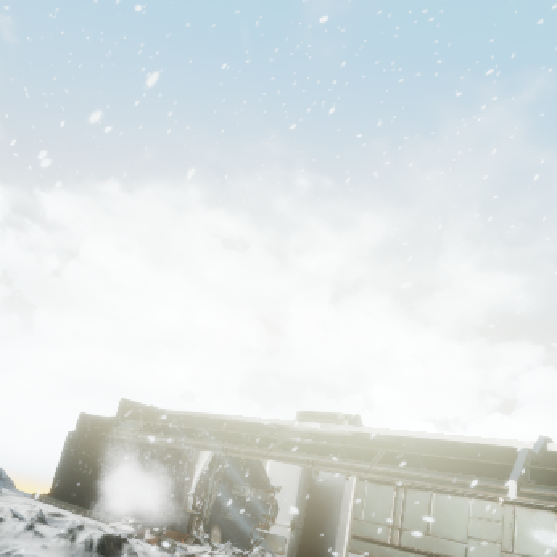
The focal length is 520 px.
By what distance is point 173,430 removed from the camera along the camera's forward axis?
84.4 ft

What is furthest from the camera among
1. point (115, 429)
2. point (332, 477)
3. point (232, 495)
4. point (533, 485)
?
point (232, 495)

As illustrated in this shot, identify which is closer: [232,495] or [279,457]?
[279,457]

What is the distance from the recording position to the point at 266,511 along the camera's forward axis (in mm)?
23527

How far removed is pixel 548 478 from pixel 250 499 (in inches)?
607

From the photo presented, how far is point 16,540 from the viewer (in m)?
12.7

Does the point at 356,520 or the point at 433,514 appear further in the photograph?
the point at 356,520

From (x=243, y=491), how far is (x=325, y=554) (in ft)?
44.7

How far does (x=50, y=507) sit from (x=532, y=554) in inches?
645

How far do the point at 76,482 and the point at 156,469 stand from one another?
15.7 ft

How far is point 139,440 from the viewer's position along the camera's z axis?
63.2ft

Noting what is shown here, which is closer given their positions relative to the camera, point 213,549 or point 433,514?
point 433,514

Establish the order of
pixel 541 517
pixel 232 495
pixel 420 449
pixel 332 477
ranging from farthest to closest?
pixel 232 495 → pixel 420 449 → pixel 332 477 → pixel 541 517

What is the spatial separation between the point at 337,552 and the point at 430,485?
9.85ft

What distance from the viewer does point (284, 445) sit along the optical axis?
2124 centimetres

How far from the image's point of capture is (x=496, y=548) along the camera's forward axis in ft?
33.9

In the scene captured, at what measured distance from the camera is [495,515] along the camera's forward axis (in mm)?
10642

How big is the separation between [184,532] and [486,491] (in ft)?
30.8

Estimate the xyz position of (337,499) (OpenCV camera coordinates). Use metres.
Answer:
(1.57, 6.00, 13.15)

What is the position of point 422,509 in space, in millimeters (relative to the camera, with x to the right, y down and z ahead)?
(3407, 5537, 11596)

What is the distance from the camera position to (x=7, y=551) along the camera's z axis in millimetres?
12041

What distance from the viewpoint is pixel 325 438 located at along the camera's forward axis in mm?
16721

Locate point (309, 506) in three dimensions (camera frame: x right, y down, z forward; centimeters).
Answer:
(87, 636, 1354)
